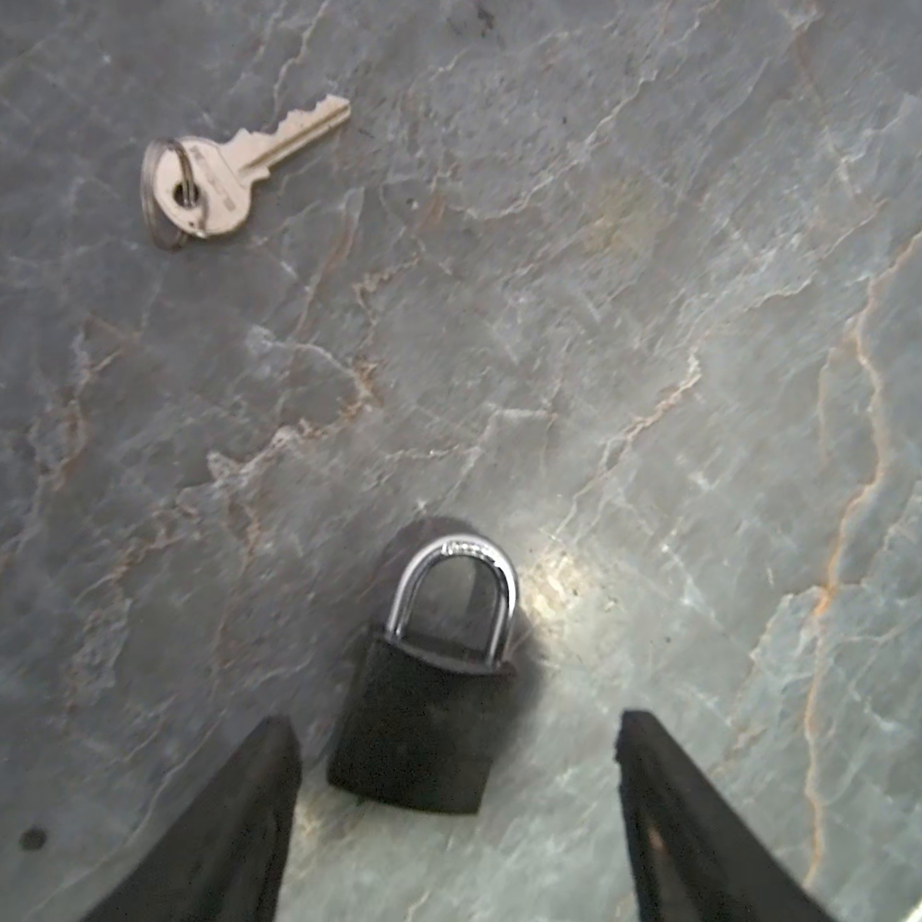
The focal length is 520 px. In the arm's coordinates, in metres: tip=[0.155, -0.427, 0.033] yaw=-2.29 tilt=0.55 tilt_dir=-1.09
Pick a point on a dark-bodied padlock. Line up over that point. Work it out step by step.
Dark-bodied padlock: at (421, 727)
Going straight down, the gripper lands at: (435, 732)
Gap right in the image ≈ -0.003 m
Gap up in the image ≈ 0.000 m
Image right, in the arm's axes = (cos(yaw), sin(yaw)) = (cos(-2.29), sin(-2.29)) = (-0.659, -0.752)
Image up, in the arm's axes = (-sin(yaw), cos(yaw)) = (0.752, -0.659)
Move = gap right × image right + gap up × image up = -0.003 × (-0.659, -0.752) + 0.000 × (0.752, -0.659) = (0.002, 0.002) m
New position = tip + move = (0.155, -0.427) + (0.002, 0.002) = (0.157, -0.425) m
Length of the move = √(0.002² + 0.002²) = 0.003 m
Lined up before moving (within 0.02 m)? 0.003 < 0.02, so yes
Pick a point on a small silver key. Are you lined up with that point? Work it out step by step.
Small silver key: at (201, 174)
Going straight down, the gripper lands at: (435, 732)
Gap right in the image ≈ -0.045 m
Gap up in the image ≈ 0.103 m
Image right, in the arm's axes = (cos(yaw), sin(yaw)) = (cos(-2.29), sin(-2.29)) = (-0.659, -0.752)
Image up, in the arm's axes = (-sin(yaw), cos(yaw)) = (0.752, -0.659)
Move = gap right × image right + gap up × image up = -0.045 × (-0.659, -0.752) + 0.103 × (0.752, -0.659) = (0.107, -0.034) m
New position = tip + move = (0.155, -0.427) + (0.107, -0.034) = (0.262, -0.461) m
Length of the move = √(0.107² + (-0.034)²) = 0.112 m
Lined up (within 0.02 m)? 0.112 ≥ 0.02, so no
